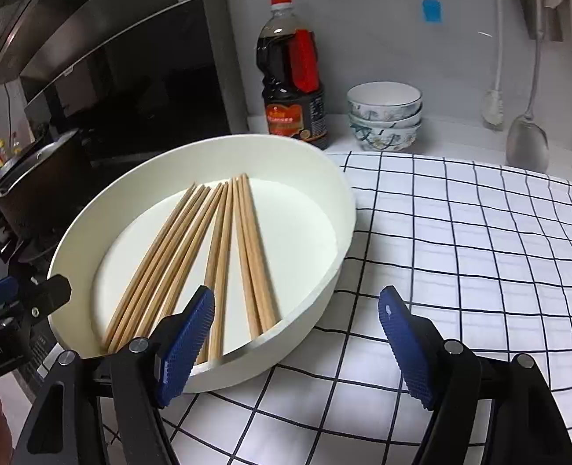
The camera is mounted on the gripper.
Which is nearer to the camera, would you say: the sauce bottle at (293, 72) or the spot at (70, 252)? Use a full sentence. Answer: Of the sauce bottle at (293, 72) and the spot at (70, 252), the camera is closer to the spot at (70, 252).
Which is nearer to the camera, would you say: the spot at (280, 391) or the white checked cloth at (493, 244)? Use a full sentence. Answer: Of the spot at (280, 391) and the white checked cloth at (493, 244), the camera is closer to the spot at (280, 391).
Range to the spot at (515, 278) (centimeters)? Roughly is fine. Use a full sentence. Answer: From the lens, the spot at (515, 278) is about 20 cm away.
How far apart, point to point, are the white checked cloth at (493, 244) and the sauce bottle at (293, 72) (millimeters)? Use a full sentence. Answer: The vector from the white checked cloth at (493, 244) to the sauce bottle at (293, 72) has a length of 350 mm.
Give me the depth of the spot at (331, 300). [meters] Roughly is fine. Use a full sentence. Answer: In this image, the depth of the spot at (331, 300) is roughly 0.22 m.
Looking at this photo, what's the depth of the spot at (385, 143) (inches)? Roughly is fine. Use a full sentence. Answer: Relative to the camera, the spot at (385, 143) sits at a depth of 14 in.
